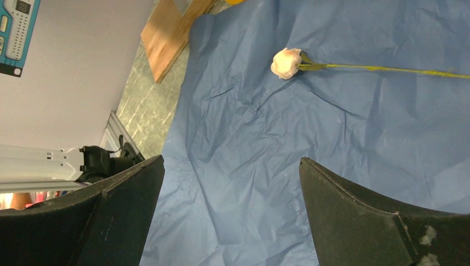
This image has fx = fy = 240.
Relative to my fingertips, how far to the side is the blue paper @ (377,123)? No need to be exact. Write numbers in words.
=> right by seven inches
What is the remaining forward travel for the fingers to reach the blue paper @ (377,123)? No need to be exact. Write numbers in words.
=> four inches
